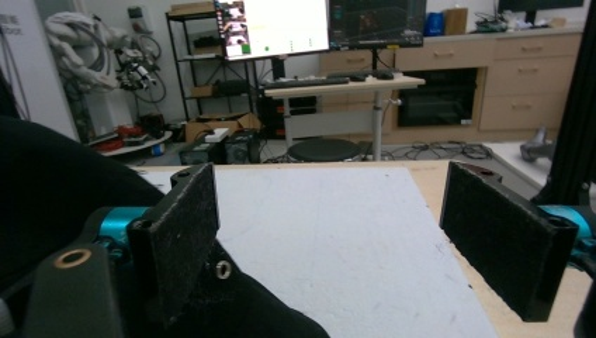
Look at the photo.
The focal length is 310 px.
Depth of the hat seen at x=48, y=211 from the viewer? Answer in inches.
4.5 inches

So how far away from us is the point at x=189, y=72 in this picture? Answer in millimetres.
3390 millimetres

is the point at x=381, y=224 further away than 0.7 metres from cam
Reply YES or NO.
NO

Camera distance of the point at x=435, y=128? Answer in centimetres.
276.9 centimetres

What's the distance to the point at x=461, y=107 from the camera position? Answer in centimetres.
263.3 centimetres

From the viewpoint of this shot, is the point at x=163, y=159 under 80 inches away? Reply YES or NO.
NO

